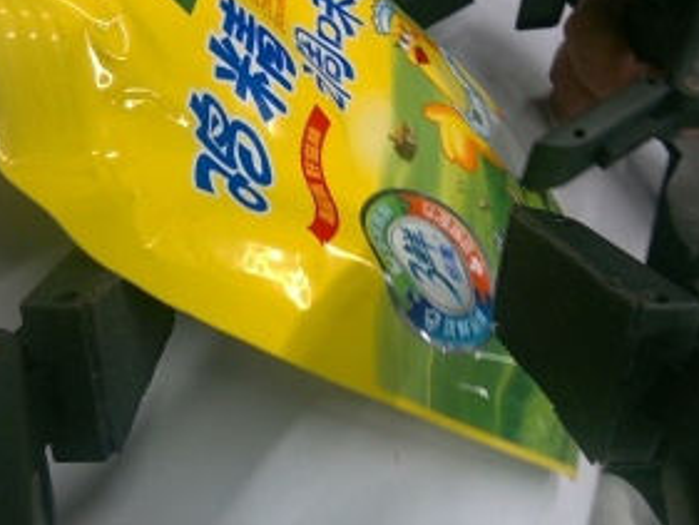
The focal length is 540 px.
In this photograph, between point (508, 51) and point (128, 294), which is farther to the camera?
point (508, 51)

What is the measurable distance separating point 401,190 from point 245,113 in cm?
4.6

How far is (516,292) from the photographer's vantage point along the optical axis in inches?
3.87

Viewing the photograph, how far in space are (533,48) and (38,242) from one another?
0.28 meters

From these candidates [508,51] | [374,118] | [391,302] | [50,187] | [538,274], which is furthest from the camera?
[508,51]

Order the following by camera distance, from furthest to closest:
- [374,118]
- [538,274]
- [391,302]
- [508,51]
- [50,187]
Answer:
[508,51]
[374,118]
[391,302]
[538,274]
[50,187]

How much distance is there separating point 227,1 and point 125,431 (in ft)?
0.29

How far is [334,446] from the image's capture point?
115 mm

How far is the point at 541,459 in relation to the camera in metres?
0.14

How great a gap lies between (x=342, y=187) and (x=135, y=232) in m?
0.05

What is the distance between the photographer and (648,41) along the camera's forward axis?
0.664ft

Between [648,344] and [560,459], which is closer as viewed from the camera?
[648,344]

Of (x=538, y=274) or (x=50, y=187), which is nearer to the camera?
(x=50, y=187)

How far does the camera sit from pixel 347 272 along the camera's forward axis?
10.2 centimetres

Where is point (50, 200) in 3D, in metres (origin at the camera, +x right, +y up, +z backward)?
(-0.040, 0.008, -0.069)

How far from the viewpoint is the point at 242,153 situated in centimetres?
9.4

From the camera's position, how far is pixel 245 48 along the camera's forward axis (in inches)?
4.39

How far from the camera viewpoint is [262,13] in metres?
0.12

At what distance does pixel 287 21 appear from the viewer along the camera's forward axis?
12.6 centimetres

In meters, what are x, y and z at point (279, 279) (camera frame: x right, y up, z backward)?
(-0.012, -0.003, -0.089)

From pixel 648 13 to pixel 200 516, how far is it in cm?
21.5

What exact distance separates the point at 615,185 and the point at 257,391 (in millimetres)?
269

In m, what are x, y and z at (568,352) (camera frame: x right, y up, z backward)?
(0.033, -0.014, -0.085)
